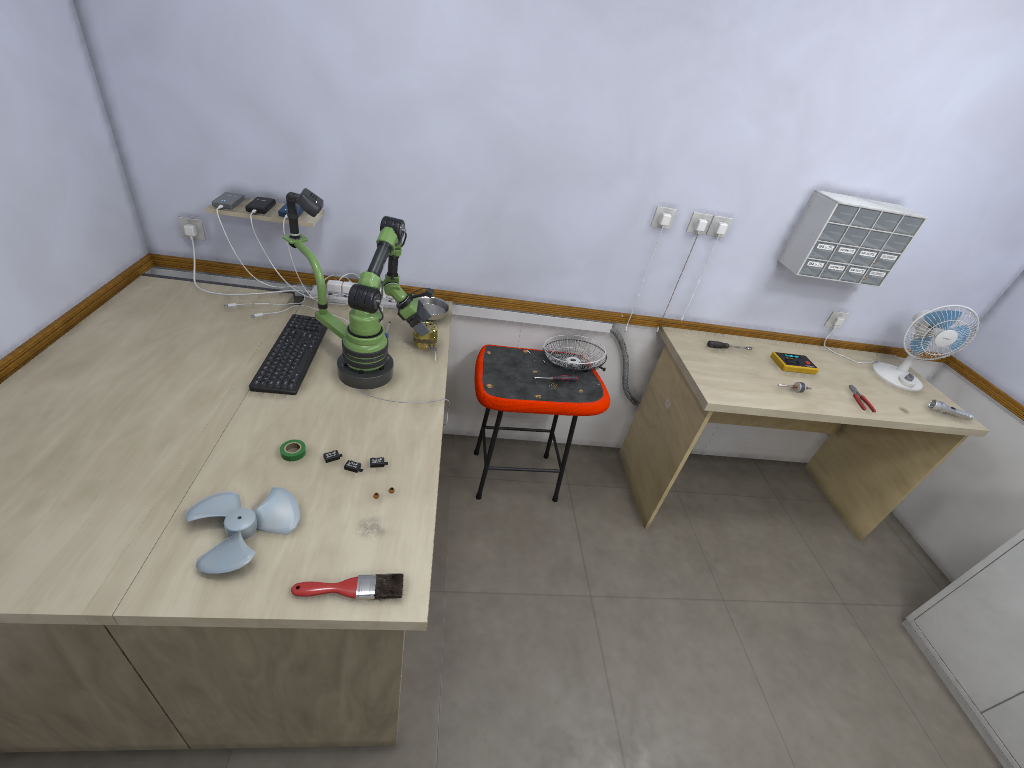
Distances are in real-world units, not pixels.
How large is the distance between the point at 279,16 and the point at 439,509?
190.4 cm

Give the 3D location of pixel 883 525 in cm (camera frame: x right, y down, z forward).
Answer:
(203.7, 77.6, 260.5)

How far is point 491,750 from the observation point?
59.07 inches

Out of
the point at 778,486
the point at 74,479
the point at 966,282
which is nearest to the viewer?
the point at 74,479

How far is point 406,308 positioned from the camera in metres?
1.626

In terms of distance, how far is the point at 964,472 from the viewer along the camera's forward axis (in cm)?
235.2

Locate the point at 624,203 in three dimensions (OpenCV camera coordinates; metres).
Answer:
(0.449, -0.721, 1.898)

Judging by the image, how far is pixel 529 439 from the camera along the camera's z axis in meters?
2.653

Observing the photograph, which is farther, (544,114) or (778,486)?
(778,486)

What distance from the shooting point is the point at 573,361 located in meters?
2.142

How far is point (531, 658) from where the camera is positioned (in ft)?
5.710

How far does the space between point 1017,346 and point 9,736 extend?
3923 millimetres

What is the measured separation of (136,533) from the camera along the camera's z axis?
1018mm

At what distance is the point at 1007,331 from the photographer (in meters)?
2.236

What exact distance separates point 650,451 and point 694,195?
1.162m

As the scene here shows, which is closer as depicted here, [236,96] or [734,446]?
[236,96]

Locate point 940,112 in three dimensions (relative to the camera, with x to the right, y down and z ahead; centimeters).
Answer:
(159.2, -100.9, 176.6)

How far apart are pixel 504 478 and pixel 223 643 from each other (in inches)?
59.45

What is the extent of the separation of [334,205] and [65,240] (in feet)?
2.715

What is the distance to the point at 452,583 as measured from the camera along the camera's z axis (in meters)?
1.918

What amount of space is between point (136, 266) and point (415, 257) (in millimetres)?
1045

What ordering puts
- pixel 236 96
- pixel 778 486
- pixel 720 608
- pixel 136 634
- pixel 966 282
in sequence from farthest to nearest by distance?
pixel 778 486 > pixel 966 282 > pixel 720 608 > pixel 236 96 > pixel 136 634

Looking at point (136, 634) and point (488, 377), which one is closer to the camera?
point (136, 634)
